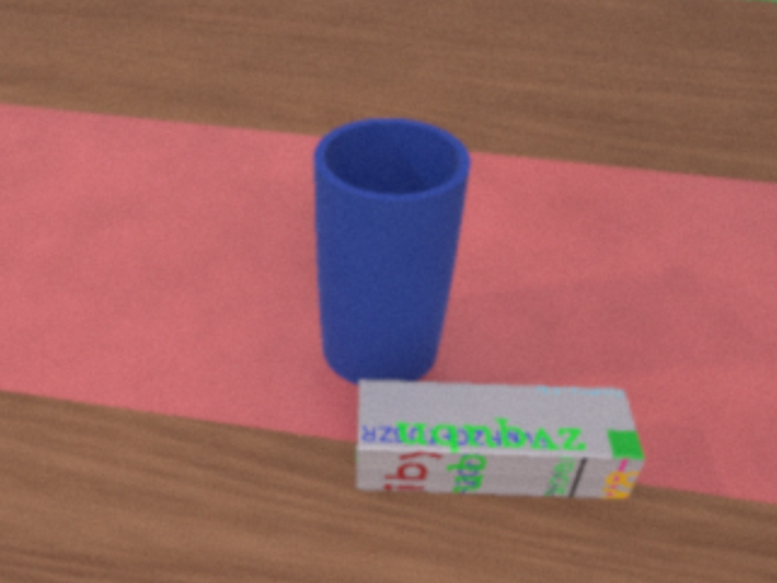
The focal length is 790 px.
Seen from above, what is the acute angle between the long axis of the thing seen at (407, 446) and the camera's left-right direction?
Approximately 0 degrees

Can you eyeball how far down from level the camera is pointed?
Approximately 40 degrees

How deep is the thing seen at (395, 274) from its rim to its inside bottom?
Approximately 0.077 m

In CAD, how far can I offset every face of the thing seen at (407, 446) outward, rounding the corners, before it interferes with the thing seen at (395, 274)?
Approximately 0.015 m

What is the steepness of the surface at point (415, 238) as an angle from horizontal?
Approximately 89 degrees

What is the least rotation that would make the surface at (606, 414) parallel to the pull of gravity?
Approximately 90 degrees

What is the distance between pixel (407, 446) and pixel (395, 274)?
Approximately 0.055 m

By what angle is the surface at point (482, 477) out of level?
Approximately 90 degrees

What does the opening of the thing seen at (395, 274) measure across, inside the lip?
Approximately 0.043 m

